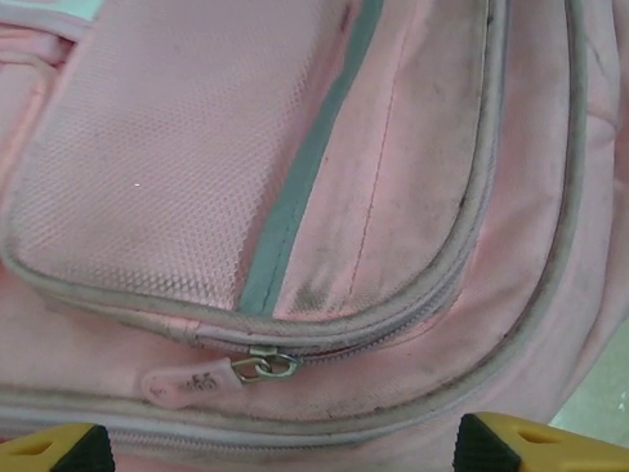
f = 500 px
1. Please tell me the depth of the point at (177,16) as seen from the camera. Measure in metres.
Around 0.189 metres.
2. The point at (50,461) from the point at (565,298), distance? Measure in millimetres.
Roughly 141 millimetres in a straight line.
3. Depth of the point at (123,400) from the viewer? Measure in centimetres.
Depth: 14.1 centimetres.
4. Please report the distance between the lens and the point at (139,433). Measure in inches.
The point at (139,433) sits about 5.5 inches away.
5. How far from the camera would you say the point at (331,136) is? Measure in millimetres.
151 millimetres.
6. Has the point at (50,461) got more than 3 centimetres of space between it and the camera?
Yes.
